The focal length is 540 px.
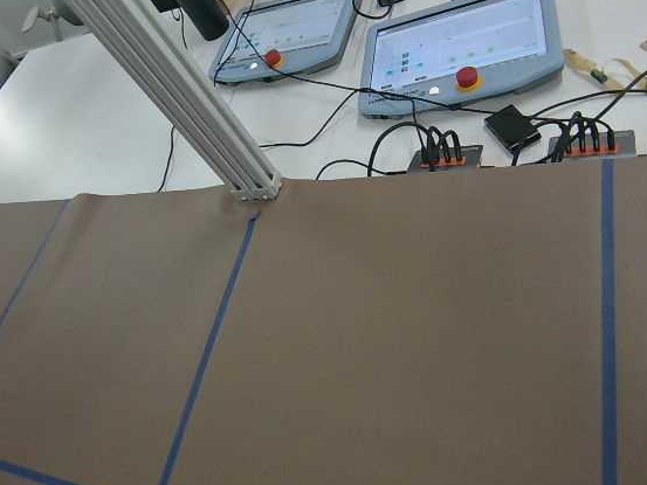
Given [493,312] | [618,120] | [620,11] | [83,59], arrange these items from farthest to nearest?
[83,59] > [620,11] > [618,120] > [493,312]

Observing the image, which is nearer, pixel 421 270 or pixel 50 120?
pixel 421 270

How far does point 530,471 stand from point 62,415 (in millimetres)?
523

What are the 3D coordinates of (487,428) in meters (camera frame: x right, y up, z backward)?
(0.134, -0.152, -0.447)

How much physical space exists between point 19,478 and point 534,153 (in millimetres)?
729

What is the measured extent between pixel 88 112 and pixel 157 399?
90.5 centimetres

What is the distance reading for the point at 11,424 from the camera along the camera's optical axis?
675 mm

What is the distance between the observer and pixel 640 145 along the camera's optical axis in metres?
0.636

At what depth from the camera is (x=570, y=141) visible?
60.7 cm

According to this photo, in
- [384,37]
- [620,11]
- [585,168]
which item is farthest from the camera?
[384,37]

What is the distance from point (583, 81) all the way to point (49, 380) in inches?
31.35

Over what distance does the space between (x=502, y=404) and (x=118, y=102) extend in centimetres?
109.6

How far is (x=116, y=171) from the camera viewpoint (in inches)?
42.64

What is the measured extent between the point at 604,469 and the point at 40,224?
2.812 ft

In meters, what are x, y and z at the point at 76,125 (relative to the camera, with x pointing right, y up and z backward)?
(-0.579, 0.274, -1.256)

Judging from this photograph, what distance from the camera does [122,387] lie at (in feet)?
2.072

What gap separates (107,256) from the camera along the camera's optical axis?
0.774 metres

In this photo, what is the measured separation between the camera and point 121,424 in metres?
0.603

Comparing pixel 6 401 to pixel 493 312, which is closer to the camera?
pixel 493 312

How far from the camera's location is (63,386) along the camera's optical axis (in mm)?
672

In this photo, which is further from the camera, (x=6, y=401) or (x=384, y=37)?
(x=384, y=37)

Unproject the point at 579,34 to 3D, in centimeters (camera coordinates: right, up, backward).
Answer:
(36.5, 29.7, -76.6)

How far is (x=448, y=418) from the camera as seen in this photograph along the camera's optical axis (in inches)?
18.23
